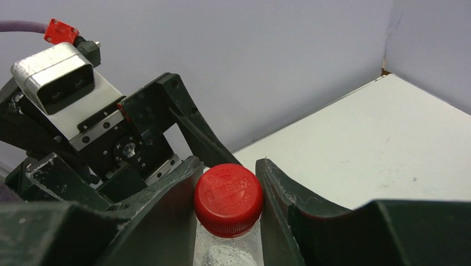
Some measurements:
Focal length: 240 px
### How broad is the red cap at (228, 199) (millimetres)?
~30 millimetres

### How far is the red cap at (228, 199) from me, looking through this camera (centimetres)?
~10.4 centimetres

